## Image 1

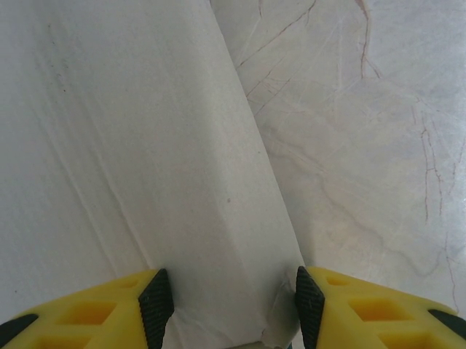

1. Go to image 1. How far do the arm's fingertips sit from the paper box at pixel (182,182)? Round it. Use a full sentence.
The gap between the jaw tips and the paper box at pixel (182,182) is about 4 cm.
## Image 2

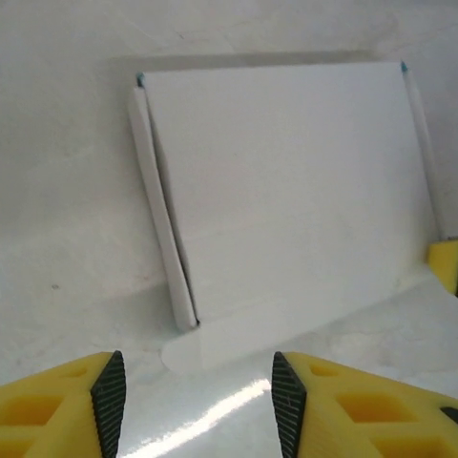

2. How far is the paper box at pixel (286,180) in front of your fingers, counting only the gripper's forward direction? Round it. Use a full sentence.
For the fingertips to be even with the paper box at pixel (286,180), the arm must advance 14 cm.
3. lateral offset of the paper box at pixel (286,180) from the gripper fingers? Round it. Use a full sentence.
The left/right displacement of the paper box at pixel (286,180) relative to the tool tip is 5 cm to the right.
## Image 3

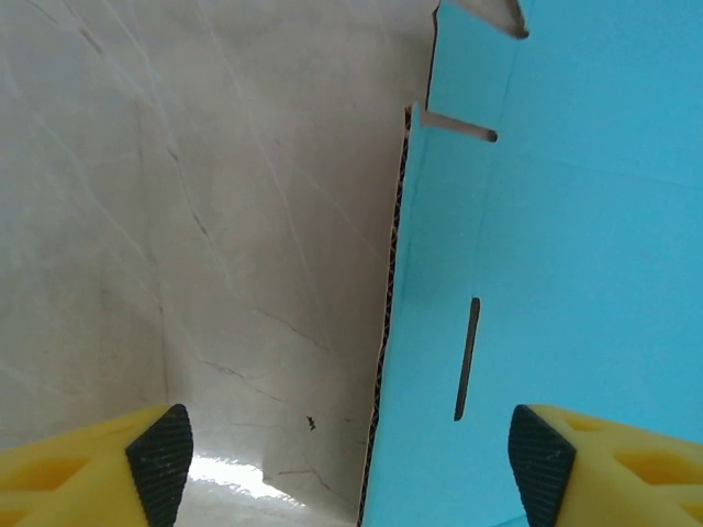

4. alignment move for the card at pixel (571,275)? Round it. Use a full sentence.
The sideways and vertical offset from the gripper's axis to the card at pixel (571,275) is 8 cm to the right and 0 cm up.
